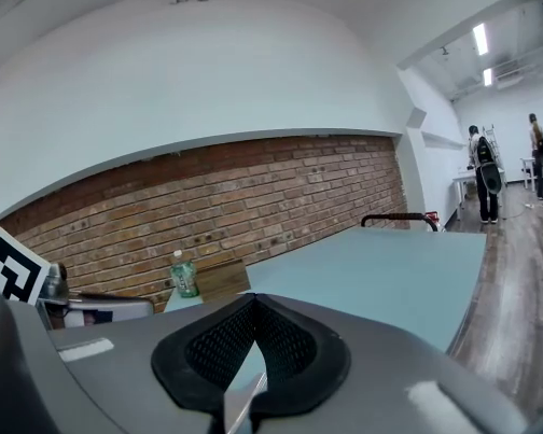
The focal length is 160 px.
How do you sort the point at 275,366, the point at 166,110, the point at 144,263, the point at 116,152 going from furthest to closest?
the point at 144,263 > the point at 166,110 > the point at 116,152 > the point at 275,366

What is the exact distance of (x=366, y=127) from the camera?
1.020m

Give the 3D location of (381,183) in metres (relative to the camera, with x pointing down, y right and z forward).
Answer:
(-0.283, 0.955, 1.266)

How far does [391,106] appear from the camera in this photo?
46.94 inches

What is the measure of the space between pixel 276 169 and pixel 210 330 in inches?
35.50

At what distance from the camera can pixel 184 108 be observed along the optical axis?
596 millimetres

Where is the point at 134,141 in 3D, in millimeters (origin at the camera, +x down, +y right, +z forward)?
(-328, -583, 520)

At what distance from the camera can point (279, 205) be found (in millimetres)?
908

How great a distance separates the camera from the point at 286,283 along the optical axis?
1.881ft

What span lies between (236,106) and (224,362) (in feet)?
2.902

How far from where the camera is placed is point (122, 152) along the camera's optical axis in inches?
19.78

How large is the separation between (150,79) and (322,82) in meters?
1.024

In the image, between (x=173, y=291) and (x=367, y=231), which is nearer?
(x=173, y=291)

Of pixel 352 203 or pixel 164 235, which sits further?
pixel 352 203

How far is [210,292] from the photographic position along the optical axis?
535mm

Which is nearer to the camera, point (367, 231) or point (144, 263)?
point (144, 263)

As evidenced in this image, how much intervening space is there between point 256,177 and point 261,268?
18.82 inches

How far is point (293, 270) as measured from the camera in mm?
670

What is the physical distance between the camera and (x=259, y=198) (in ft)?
2.840

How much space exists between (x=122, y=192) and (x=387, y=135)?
6.433 ft

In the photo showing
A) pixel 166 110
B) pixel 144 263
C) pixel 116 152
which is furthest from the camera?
pixel 144 263

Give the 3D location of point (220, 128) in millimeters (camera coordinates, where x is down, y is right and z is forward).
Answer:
(-403, -226, 661)

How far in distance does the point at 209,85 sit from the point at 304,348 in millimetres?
958
